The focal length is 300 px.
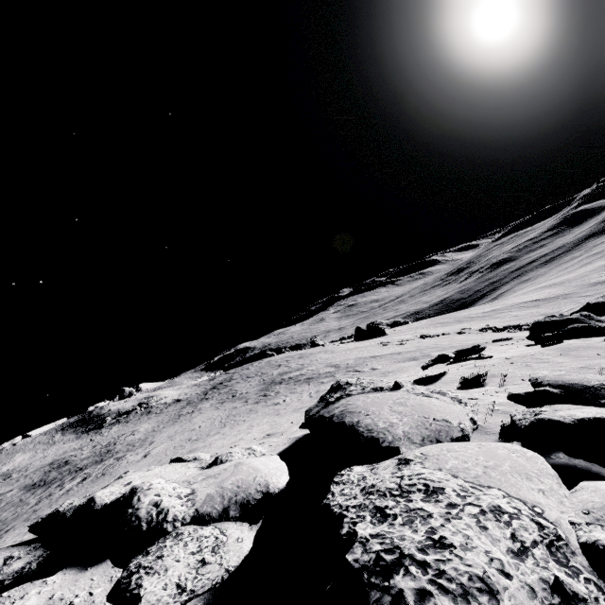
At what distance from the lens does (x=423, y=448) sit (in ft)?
7.40

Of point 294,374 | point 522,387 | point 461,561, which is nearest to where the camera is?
point 461,561

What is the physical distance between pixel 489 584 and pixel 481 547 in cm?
16

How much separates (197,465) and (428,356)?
1732cm

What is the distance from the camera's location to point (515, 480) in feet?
5.56

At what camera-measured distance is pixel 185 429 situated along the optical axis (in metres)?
21.7

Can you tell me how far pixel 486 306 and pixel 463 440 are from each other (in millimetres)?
64995

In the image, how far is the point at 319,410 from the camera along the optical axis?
3984mm

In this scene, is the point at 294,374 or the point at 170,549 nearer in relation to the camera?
the point at 170,549

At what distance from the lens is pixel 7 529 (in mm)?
12930

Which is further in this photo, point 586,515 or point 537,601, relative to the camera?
point 586,515

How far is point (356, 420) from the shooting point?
2.95m

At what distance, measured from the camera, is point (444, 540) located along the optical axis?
1181 millimetres

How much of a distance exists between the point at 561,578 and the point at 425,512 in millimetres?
475

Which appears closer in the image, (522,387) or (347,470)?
(347,470)

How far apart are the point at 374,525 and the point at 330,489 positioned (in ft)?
1.99

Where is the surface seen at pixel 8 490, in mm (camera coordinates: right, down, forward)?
(-29081, 18532, 29875)

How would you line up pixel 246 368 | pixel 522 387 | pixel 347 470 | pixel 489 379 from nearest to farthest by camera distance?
1. pixel 347 470
2. pixel 522 387
3. pixel 489 379
4. pixel 246 368

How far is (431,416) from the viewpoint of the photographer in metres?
2.89

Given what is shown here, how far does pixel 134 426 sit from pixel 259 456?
48.2 metres

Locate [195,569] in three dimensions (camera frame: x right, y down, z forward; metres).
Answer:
(-0.54, 1.33, 1.51)

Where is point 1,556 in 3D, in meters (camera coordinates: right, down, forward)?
(-1.95, 1.64, 1.96)

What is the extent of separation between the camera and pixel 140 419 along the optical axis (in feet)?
160
